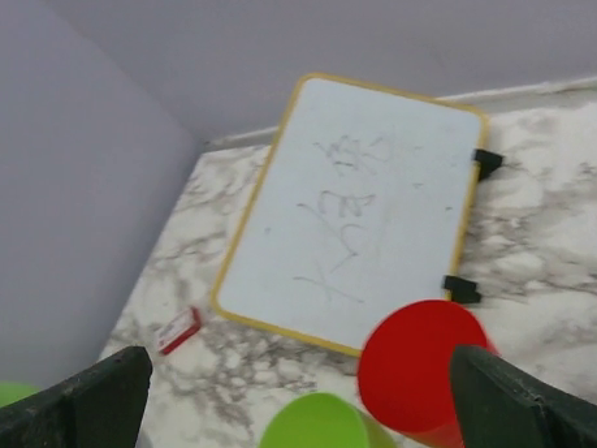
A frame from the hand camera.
Prompt: Relative to where the hand is now, is the whiteboard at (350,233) left or right?
Response: right

Prompt: How far must you still advance to be level with the whiteboard in mm? Leave out the unit.
Response: 277

